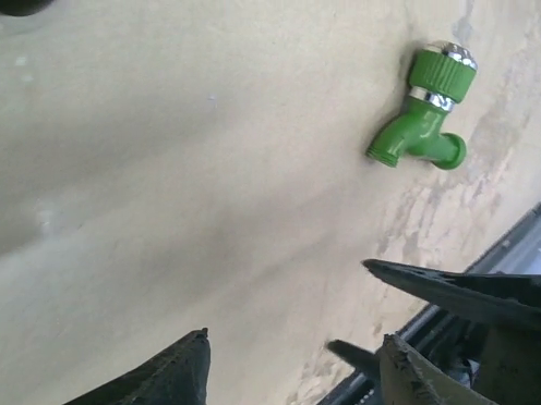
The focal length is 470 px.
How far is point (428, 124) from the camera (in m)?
0.301
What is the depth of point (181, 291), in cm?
22.3
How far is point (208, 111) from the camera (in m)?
0.201
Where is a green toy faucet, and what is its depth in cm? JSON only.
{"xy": [443, 73], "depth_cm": 28.5}
